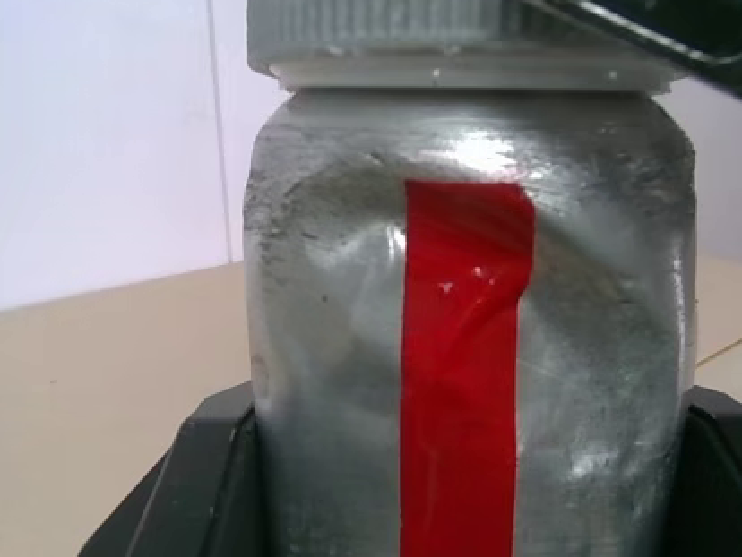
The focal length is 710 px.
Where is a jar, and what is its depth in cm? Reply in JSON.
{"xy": [466, 412], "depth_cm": 6.7}
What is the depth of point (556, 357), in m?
0.066
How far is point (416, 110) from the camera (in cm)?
6.3
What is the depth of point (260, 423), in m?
0.079
